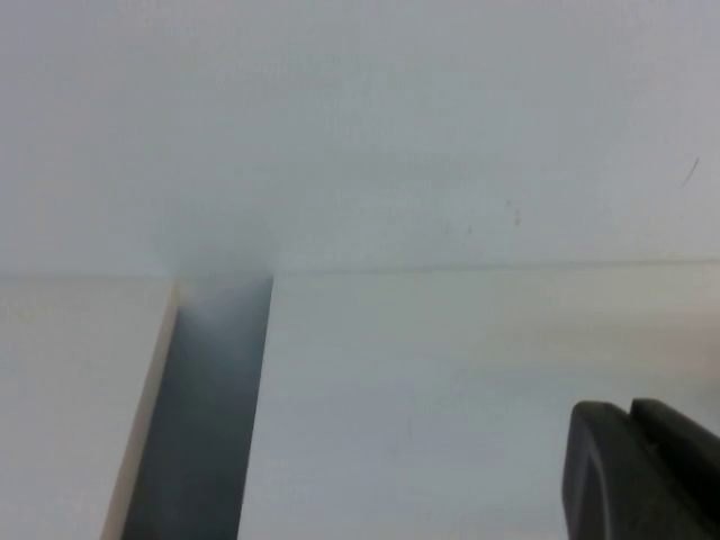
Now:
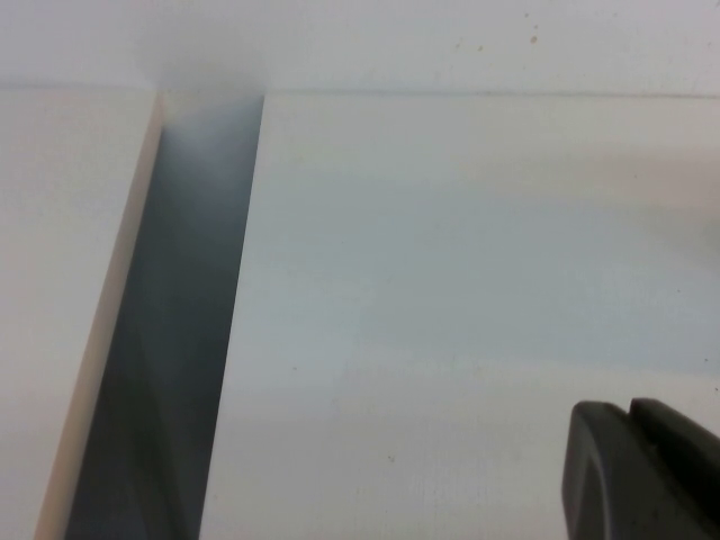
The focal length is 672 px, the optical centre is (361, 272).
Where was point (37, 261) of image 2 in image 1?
[57, 452]
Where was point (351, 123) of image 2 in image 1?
[355, 300]
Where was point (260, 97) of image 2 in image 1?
[270, 279]
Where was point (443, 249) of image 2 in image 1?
[446, 424]
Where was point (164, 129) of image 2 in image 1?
[180, 311]
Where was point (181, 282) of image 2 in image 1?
[193, 455]
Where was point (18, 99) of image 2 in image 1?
[47, 290]
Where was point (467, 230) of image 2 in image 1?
[468, 404]
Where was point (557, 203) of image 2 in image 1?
[552, 374]
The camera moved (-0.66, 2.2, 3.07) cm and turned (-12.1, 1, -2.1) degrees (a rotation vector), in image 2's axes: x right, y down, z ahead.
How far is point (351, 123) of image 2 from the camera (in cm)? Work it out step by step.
Match in image 1: (355, 300)
Lens distortion: small
Without the rotation = (355, 300) rotated by (12.1, -1, 2.1) degrees = (345, 157)
Parallax in y = 157 - 123 = 34 px
Pixels from centre = 157 - 272 = -115 px
Depth = (focal length * move down - pixels from centre * move ahead) / parallax = (672 * 2.2 - (-115) * 3.07) / 34 = (1478.4 - (-353.05)) / 34 = 1831.45 / 34 = 53.9 cm
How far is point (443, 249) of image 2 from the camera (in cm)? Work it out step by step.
Match in image 1: (446, 424)
Lens distortion: small
Without the rotation = (446, 424) rotated by (12.1, -1, 2.1) degrees = (429, 282)
Parallax in y = 282 - 249 = 33 px
Pixels from centre = 282 - 272 = 10 px
Depth = (focal length * move down - pixels from centre * move ahead) / parallax = (672 * 2.2 - 10 * 3.07) / 33 = (1478.4 - 30.7) / 33 = 1447.7 / 33 = 43.9 cm
